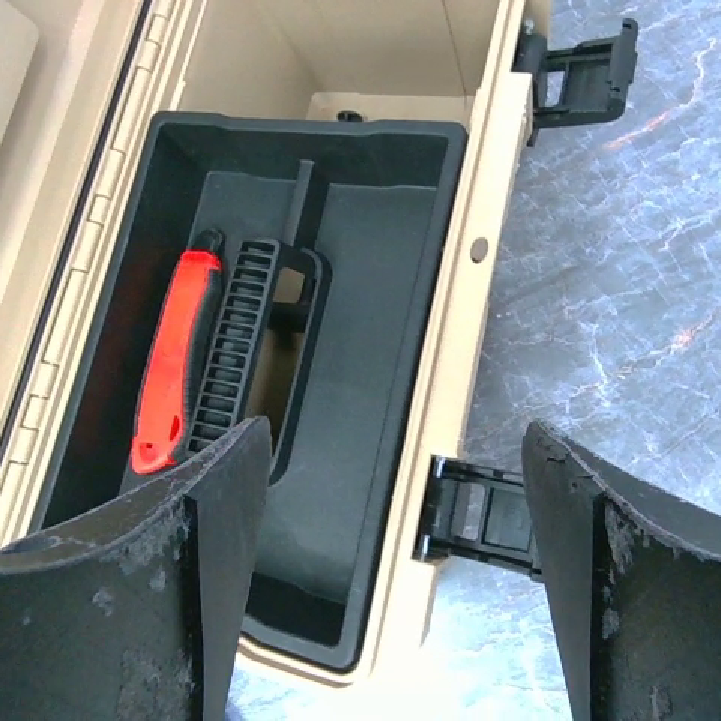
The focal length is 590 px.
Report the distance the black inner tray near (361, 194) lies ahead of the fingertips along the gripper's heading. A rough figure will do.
roughly 236 mm
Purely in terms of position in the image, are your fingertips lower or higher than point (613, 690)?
higher
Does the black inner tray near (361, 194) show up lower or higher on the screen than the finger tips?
higher
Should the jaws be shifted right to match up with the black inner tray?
nope
